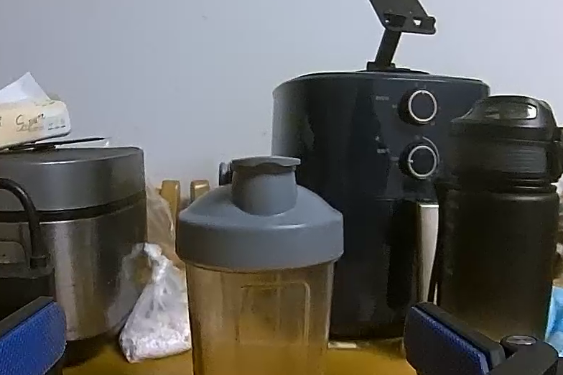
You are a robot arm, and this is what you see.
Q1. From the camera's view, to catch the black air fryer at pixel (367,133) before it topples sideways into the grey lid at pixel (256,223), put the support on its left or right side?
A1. left

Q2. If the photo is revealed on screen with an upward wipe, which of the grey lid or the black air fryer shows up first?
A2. the grey lid

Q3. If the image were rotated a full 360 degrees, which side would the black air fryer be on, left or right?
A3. right

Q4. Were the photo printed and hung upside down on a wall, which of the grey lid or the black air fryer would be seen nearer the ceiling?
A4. the grey lid

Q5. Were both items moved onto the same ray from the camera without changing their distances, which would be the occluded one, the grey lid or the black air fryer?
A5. the black air fryer

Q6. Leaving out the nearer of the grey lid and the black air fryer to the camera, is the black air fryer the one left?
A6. yes

